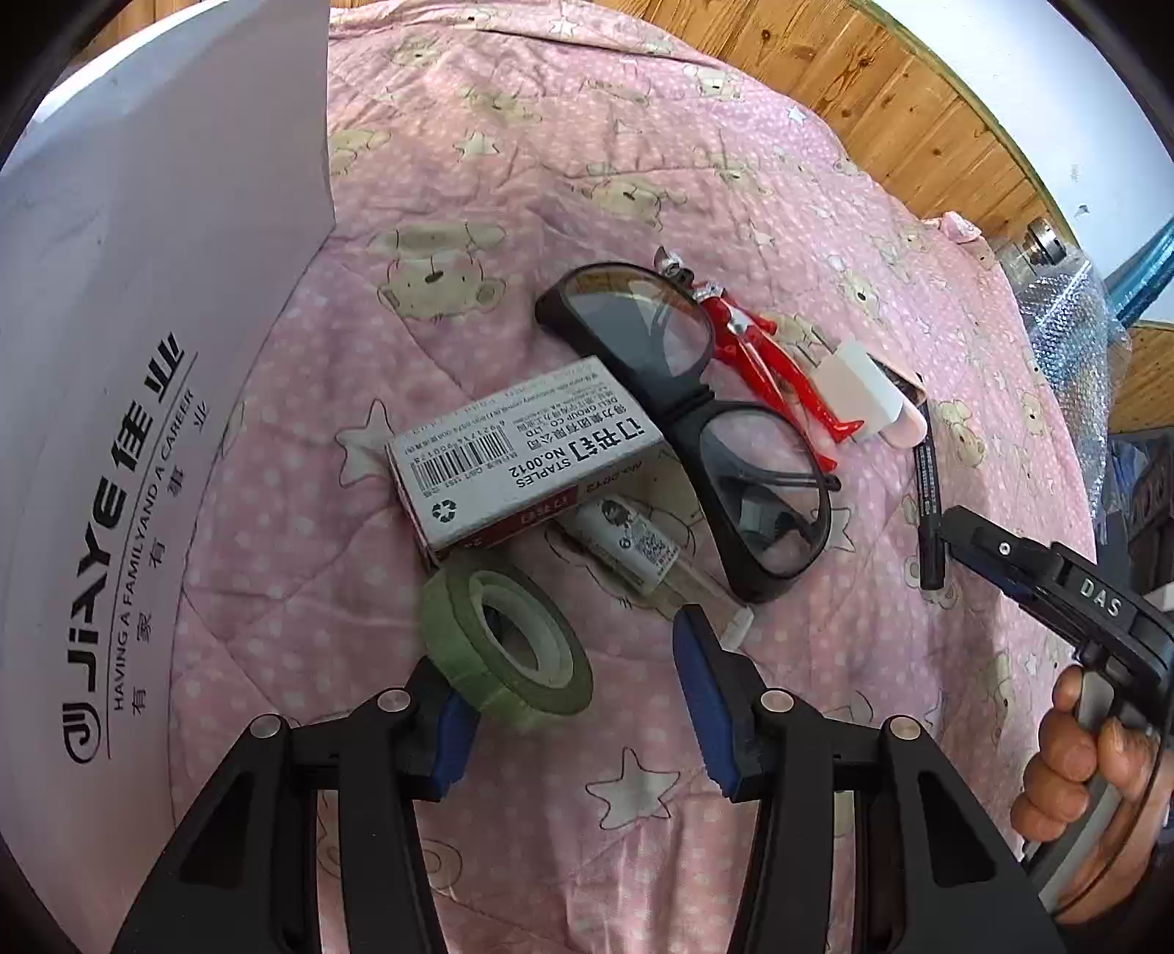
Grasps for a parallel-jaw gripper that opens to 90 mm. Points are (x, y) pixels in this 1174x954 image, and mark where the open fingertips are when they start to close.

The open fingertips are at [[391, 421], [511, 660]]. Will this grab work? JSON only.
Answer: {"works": false, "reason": "off_balance"}

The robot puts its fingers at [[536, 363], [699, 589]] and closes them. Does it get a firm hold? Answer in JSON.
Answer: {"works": true}

